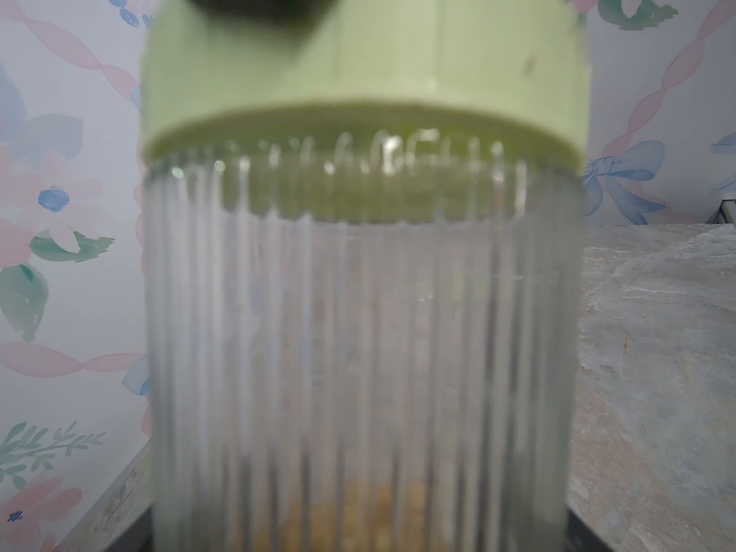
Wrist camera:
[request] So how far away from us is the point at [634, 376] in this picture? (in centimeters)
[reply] 34 centimeters
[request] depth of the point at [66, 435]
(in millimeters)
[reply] 410 millimeters
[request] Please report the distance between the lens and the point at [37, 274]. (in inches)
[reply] 15 inches
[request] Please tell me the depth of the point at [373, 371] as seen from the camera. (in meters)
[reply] 0.05 meters
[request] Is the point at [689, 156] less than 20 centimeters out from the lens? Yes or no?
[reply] no
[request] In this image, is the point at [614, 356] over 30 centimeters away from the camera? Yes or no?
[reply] yes
